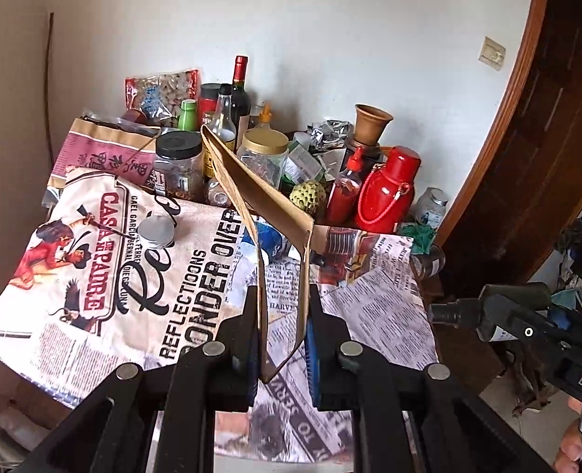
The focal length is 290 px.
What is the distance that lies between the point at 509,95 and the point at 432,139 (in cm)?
32.8

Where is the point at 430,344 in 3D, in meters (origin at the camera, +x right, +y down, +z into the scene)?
(0.238, 0.186, 0.420)

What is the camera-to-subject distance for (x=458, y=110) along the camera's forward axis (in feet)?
2.304

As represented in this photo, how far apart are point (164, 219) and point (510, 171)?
1.801 metres

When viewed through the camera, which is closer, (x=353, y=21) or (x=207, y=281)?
(x=207, y=281)

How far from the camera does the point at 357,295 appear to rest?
0.478 m

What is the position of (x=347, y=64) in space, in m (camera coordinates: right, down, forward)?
(0.154, -0.456, 0.652)

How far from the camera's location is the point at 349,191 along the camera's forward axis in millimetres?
575

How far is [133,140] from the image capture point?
0.548 metres

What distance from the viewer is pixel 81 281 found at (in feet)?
1.234

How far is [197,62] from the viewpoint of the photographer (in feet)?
2.137

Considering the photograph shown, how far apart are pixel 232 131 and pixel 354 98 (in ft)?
1.219

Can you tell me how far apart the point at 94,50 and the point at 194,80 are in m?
0.377

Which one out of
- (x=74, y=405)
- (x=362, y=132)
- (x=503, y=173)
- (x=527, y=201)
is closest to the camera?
(x=74, y=405)

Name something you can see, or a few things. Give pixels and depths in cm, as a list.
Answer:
- silver tin [158, 232]: 47.6 cm
- flattened brown cardboard carton [265, 197]: 12.8 cm
- cloth-covered table [65, 341]: 29.8 cm

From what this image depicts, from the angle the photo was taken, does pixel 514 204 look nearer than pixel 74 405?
No

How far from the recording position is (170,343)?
1.153ft

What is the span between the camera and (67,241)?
0.411 meters
